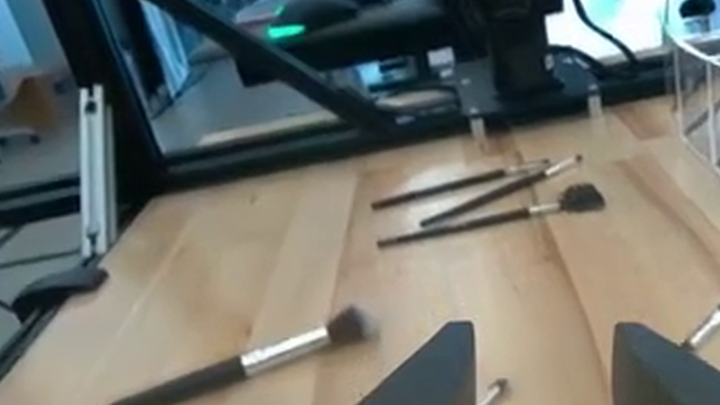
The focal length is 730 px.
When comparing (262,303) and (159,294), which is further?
(159,294)

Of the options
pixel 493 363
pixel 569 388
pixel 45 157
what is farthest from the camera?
pixel 45 157

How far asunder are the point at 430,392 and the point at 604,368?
0.864 ft

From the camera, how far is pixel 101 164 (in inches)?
25.10

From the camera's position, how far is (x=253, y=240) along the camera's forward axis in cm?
55.1

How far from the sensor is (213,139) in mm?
770

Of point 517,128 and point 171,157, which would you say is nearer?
point 517,128

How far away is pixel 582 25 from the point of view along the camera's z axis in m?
0.729

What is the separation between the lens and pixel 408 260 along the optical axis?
0.459 m

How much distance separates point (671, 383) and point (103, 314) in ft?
1.533

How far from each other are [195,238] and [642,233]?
0.338 metres

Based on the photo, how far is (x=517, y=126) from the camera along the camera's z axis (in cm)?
63.9

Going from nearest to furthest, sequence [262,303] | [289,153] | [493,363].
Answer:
[493,363] < [262,303] < [289,153]

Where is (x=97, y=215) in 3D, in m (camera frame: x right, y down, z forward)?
(-0.205, 0.012, 0.619)

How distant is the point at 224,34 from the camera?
2.138 feet

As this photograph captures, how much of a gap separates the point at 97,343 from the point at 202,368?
0.301ft

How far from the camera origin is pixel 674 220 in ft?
1.375

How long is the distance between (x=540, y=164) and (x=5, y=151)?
427.4cm

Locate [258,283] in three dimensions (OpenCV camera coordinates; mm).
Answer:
(-63, 52, 486)

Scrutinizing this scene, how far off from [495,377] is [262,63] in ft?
1.345

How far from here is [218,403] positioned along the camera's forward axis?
0.372 metres

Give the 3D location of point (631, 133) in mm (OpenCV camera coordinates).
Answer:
(220, -57, 566)

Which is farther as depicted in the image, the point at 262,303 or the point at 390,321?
the point at 262,303
